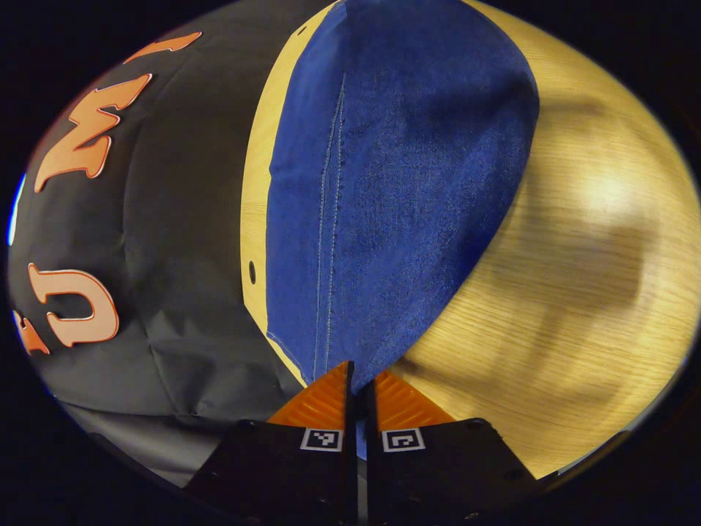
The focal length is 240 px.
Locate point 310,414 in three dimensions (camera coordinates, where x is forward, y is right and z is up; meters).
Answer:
(0.074, -0.016, -0.069)

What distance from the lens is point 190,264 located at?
1.406 ft

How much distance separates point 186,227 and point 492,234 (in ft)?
1.709

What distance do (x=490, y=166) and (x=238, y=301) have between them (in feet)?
1.927

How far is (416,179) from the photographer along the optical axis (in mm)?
108

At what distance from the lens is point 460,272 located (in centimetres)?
9.8

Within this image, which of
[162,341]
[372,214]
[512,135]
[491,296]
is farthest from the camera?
[162,341]

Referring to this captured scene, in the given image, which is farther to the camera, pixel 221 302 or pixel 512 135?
pixel 221 302

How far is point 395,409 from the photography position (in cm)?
7.6

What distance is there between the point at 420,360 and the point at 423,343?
1.4 centimetres

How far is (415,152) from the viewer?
0.104 meters

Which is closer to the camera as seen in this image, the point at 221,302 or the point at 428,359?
the point at 428,359

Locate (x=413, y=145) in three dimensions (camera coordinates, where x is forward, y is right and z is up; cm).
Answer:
(10.4, 3.2, 6.9)

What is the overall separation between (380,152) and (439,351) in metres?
0.133

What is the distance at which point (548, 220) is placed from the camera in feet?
0.220

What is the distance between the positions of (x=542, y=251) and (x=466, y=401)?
3.88 inches

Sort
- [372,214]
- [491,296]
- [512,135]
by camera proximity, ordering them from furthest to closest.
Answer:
[372,214] > [491,296] > [512,135]

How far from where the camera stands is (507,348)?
0.083 meters

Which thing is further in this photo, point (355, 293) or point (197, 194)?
point (197, 194)

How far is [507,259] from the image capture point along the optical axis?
8.4 cm

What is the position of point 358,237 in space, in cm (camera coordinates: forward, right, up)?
(14.7, 0.5, 1.9)

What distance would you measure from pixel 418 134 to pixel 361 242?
0.081 metres

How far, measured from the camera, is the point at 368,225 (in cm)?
13.8
